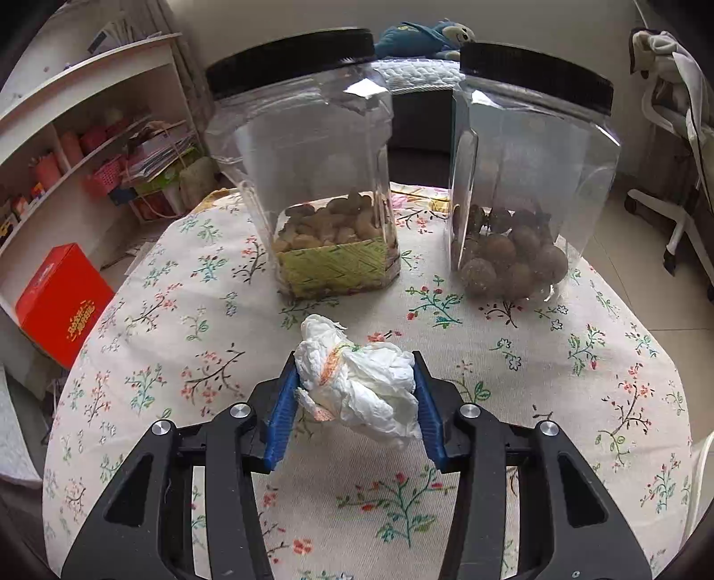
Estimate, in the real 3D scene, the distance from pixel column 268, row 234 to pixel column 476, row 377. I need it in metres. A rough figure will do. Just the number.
0.15
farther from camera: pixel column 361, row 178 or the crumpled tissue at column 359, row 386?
pixel column 361, row 178
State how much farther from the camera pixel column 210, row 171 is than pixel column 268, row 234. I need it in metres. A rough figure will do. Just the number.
0.80
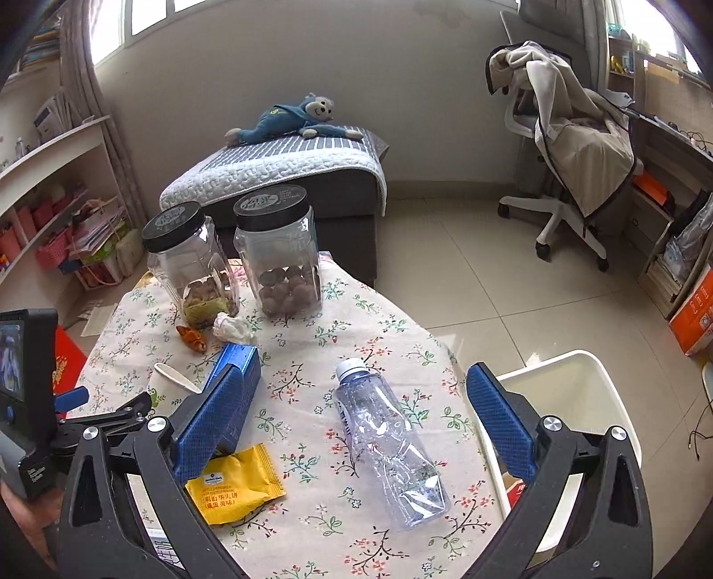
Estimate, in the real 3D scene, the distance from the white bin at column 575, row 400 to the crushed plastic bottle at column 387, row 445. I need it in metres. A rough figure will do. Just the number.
0.33
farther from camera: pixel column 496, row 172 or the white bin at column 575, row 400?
pixel column 496, row 172
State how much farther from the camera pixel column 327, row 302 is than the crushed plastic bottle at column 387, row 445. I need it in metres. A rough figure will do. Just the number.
0.18
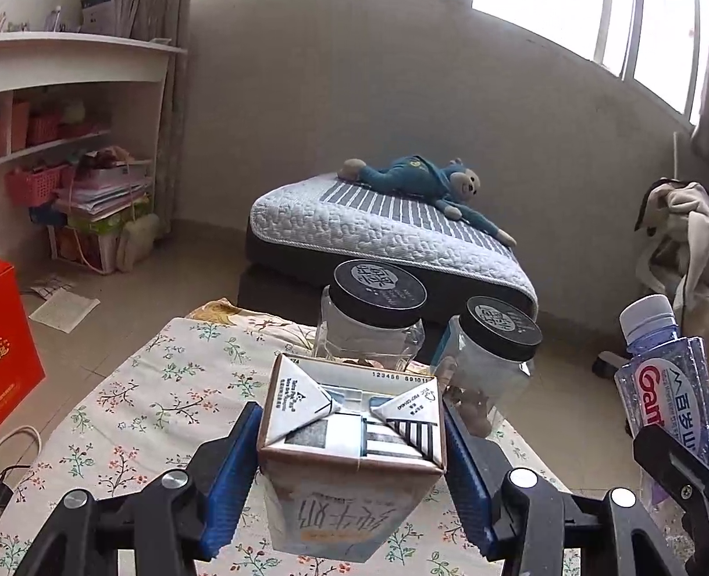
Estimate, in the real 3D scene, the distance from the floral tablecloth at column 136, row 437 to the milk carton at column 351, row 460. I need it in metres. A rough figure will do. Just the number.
0.33
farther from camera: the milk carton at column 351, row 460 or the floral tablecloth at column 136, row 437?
floral tablecloth
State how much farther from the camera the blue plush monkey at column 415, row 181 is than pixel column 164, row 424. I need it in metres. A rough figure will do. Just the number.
0.56
